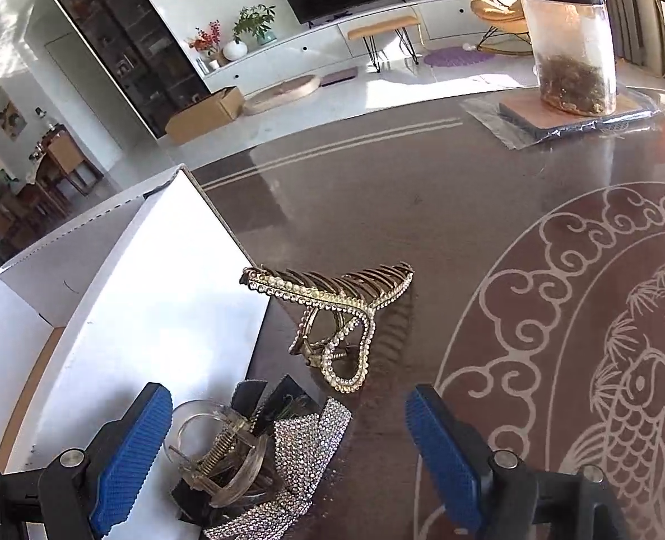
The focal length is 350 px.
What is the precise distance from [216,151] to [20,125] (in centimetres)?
352.7

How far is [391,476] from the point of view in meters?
0.123

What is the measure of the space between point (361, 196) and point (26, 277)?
314 millimetres

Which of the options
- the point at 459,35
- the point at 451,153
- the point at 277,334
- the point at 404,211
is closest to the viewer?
the point at 277,334

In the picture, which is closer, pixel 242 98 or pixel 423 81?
pixel 423 81

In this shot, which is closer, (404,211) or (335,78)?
(404,211)

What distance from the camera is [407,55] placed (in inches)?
82.71

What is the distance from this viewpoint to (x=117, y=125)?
11.270 ft

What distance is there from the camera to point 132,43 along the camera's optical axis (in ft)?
7.248

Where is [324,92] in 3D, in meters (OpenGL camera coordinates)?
(-0.019, 1.214, -2.132)

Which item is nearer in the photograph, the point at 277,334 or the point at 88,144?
the point at 277,334

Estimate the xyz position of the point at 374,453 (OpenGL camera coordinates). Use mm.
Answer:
(20, -78, -133)

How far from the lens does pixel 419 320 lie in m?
0.172

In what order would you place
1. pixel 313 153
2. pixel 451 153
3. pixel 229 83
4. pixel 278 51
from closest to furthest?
pixel 451 153, pixel 313 153, pixel 278 51, pixel 229 83

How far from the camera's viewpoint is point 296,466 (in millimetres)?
111

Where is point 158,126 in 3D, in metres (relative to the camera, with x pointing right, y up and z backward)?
(-1.644, 1.445, -2.855)

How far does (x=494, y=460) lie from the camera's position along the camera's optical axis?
0.069 m

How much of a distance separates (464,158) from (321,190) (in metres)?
0.121

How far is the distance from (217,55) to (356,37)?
122.4 centimetres

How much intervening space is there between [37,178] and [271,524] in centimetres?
440.6

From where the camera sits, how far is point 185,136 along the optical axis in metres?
2.517

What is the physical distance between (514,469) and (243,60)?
2932mm

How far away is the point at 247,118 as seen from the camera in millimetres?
2350
